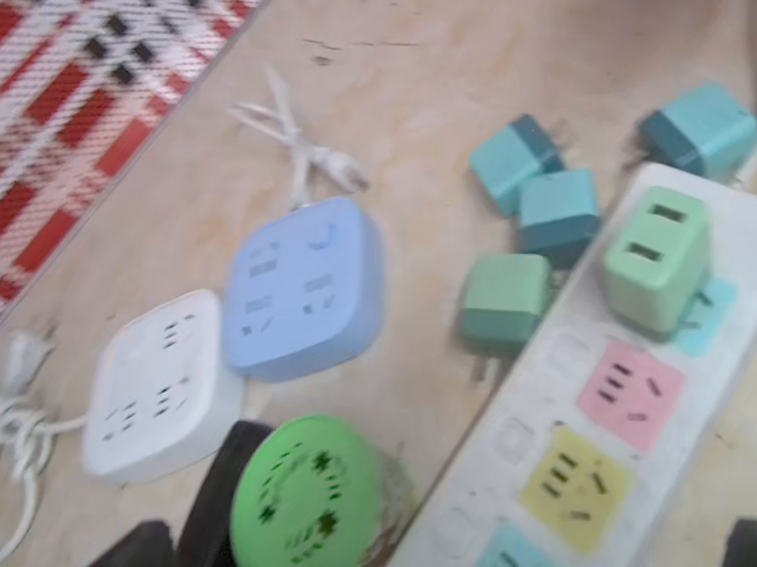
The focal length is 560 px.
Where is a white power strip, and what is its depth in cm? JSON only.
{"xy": [754, 251], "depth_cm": 23.7}
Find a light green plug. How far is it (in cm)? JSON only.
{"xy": [654, 260], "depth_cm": 20.3}
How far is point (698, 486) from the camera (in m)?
0.23
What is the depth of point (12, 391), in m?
0.42
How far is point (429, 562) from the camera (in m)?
0.23
